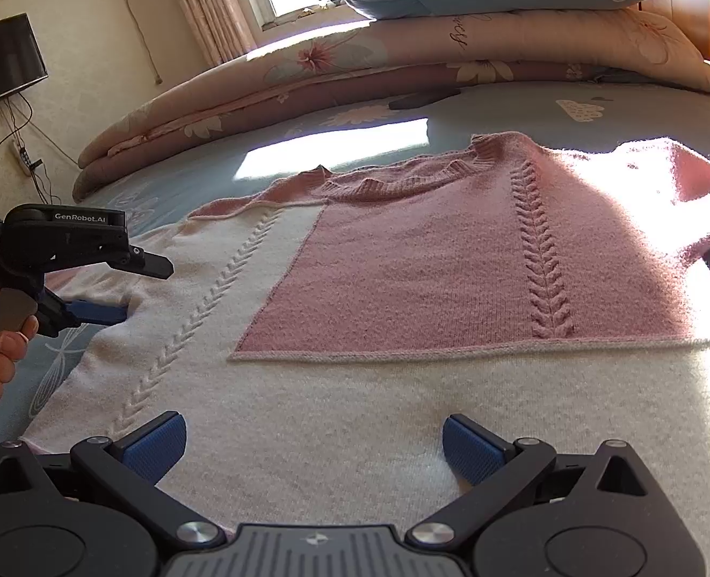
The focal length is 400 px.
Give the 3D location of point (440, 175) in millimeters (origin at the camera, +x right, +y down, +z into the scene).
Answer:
(77, -100, 344)

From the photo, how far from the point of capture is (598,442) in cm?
12.4

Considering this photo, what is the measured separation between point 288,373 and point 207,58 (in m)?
2.738

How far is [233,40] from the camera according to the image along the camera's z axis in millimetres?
2119

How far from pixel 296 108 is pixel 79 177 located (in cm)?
93.5

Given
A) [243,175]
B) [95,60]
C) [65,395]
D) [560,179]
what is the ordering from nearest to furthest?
[65,395], [560,179], [243,175], [95,60]

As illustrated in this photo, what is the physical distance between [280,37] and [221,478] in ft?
8.843

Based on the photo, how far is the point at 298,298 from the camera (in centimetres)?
25.6

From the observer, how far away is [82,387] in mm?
237

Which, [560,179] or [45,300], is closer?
[45,300]

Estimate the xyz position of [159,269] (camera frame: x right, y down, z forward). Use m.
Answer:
(-0.149, -0.016, 0.282)

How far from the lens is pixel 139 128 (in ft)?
3.491

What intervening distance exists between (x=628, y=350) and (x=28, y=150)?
2166 mm

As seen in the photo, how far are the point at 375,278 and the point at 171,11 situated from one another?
113.08 inches

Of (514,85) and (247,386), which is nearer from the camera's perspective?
(247,386)

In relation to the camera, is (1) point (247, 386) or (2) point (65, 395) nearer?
(1) point (247, 386)

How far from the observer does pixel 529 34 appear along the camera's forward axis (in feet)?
2.099

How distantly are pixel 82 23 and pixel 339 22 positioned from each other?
153.6 centimetres

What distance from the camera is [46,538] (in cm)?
3.9

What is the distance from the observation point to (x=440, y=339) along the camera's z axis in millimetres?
192

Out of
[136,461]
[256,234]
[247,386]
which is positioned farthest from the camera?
[256,234]

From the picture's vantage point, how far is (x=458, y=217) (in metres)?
0.278

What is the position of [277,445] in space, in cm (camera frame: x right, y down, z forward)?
(-3.3, 6.9, 16.4)
